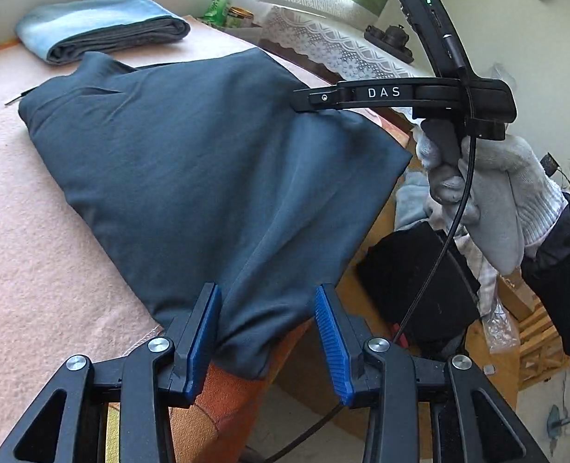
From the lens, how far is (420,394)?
6.6cm

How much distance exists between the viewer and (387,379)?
0.214ft

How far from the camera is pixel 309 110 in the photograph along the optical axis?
8.29 inches

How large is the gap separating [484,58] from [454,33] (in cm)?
208.8

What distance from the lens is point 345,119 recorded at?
8.70 inches

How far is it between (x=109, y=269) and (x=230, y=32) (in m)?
0.695

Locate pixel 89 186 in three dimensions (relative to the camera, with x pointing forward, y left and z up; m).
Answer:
(0.125, 0.104, 0.023)

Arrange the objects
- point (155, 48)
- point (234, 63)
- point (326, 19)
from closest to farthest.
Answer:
point (234, 63) < point (155, 48) < point (326, 19)

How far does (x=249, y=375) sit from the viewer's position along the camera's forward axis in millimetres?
117

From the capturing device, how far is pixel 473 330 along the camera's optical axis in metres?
0.608

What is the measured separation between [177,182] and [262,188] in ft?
0.163

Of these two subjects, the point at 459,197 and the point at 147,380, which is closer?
the point at 147,380

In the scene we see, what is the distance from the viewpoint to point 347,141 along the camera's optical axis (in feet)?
0.675

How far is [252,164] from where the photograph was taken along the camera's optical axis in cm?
16.8

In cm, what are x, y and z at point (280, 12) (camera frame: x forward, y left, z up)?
(81.1, 0.6, 78.9)

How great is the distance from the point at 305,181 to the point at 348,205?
0.033 meters

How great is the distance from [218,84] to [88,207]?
13.1cm

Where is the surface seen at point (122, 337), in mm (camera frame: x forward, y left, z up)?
(109, 74, -50)

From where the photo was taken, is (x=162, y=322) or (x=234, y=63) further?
(x=234, y=63)

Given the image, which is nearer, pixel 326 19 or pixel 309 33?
pixel 309 33

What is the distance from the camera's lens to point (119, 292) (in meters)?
0.122

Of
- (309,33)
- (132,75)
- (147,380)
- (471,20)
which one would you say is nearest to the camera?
(147,380)

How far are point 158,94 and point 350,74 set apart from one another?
2.792 feet
